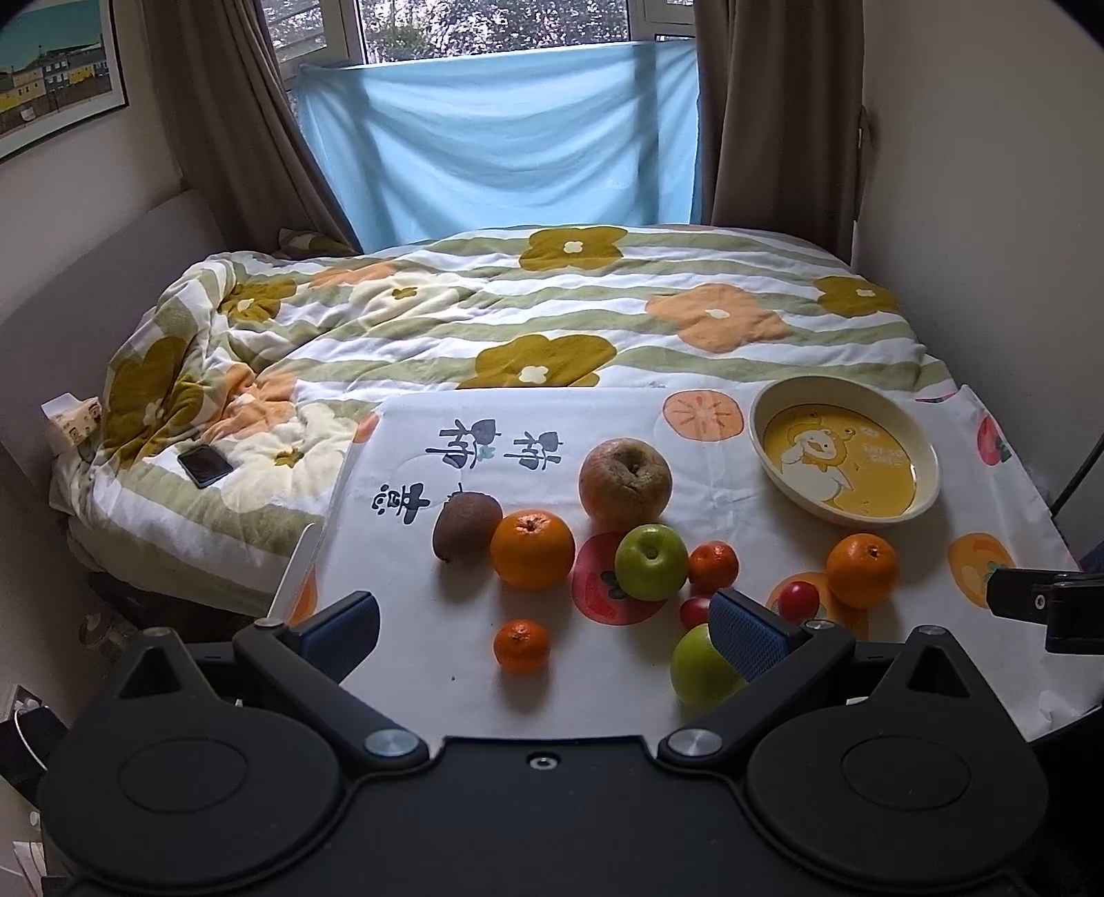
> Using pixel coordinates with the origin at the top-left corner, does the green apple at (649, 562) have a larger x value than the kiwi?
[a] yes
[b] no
[a]
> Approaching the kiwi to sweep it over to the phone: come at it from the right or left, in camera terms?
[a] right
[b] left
[a]
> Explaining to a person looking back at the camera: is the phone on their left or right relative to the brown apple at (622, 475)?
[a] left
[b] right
[b]
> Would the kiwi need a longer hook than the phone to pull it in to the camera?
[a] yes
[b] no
[b]
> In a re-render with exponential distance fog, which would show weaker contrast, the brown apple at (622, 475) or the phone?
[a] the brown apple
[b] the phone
[b]
